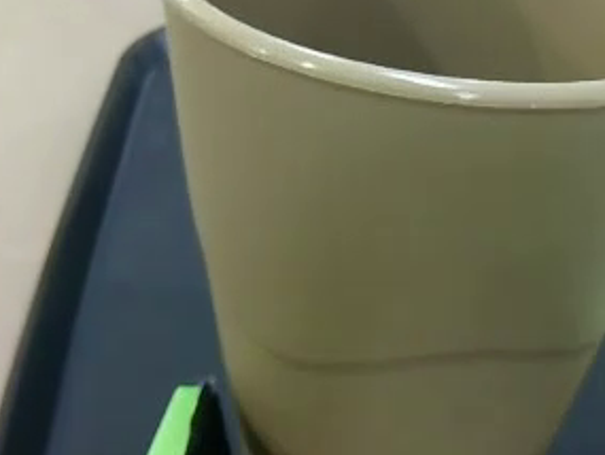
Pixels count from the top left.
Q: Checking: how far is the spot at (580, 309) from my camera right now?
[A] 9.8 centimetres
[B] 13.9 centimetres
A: A
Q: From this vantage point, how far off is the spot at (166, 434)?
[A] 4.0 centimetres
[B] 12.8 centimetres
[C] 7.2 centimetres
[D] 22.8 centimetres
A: B
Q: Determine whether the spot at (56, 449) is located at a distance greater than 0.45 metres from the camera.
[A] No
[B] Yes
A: A
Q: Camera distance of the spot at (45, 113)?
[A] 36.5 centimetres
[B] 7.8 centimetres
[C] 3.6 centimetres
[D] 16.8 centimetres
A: A
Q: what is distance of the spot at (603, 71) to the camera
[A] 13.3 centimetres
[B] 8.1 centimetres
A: A
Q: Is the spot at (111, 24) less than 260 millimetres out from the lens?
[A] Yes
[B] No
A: B
